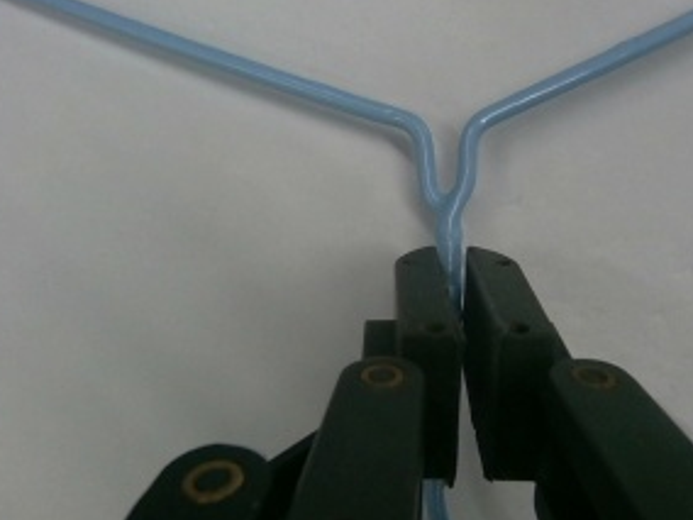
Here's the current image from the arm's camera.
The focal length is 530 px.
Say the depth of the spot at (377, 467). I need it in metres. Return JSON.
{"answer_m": 0.054}

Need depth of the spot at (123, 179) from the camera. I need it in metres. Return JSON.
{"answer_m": 0.136}

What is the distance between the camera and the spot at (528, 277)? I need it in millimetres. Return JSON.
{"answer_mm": 116}

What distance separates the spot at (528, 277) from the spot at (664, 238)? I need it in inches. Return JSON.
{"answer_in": 1.2}

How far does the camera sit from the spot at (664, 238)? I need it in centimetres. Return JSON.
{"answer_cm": 11.2}

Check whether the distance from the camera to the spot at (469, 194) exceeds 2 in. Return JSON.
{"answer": true}

